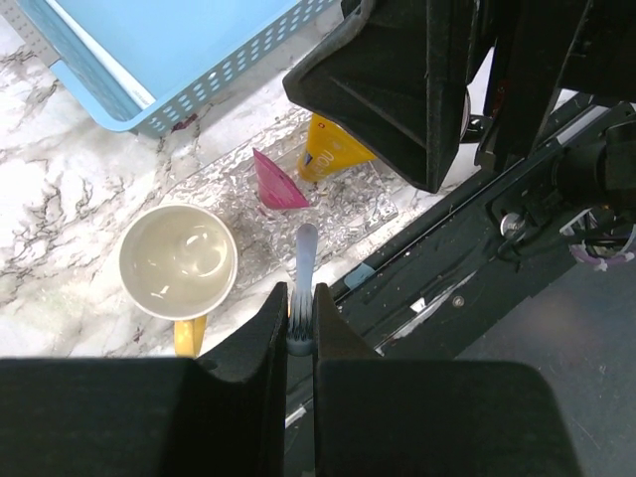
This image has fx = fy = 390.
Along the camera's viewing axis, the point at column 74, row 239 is 351mm out.
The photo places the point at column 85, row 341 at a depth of 358mm.
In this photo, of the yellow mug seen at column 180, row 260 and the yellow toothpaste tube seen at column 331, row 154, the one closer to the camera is the yellow toothpaste tube.
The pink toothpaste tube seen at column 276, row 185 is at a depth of 242mm.
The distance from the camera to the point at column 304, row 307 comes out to 135mm.
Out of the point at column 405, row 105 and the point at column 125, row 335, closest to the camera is the point at column 405, row 105.
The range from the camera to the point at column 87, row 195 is 351mm.
